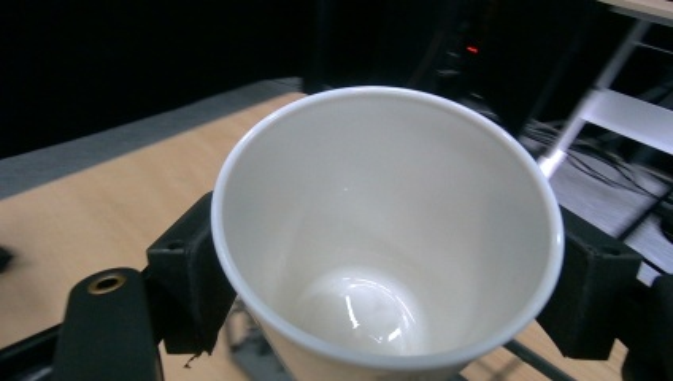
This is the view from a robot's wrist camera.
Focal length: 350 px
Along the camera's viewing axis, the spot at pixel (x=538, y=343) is 0.31 meters out.
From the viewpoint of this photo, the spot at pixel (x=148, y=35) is 0.93 meters away.
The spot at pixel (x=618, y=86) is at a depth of 1.79 meters.
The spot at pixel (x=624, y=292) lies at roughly 0.07 meters from the camera.
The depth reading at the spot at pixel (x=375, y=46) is 1.48 meters.
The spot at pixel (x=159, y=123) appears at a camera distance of 1.01 meters.
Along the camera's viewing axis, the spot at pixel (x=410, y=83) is 1.45 meters out.
